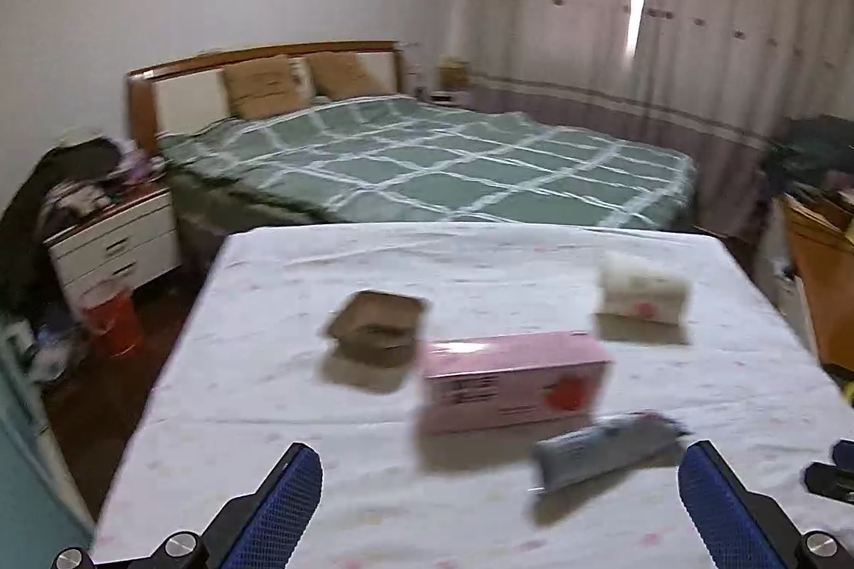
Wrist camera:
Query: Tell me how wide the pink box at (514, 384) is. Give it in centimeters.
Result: 6.1 cm
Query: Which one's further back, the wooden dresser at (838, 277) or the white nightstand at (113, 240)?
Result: the white nightstand
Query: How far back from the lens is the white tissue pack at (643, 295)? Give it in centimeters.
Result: 39.9 cm
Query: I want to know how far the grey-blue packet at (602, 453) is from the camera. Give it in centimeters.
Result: 27.0 cm
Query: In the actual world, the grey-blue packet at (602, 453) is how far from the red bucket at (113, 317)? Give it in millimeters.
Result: 1753 mm
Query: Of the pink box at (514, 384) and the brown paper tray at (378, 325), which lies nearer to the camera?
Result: the pink box
